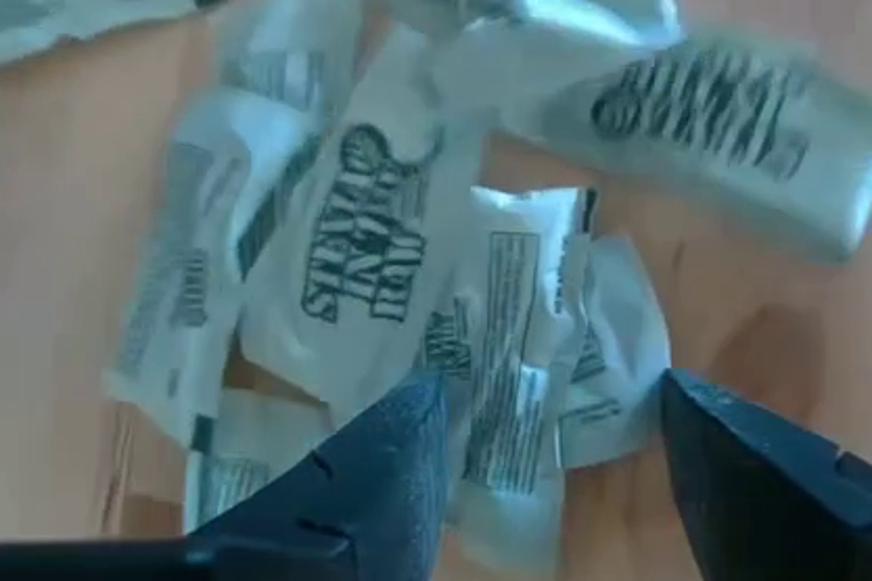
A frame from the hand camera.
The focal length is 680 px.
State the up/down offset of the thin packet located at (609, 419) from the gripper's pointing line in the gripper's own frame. down by 0.004 metres
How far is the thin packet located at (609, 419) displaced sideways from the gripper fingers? right by 0.008 metres
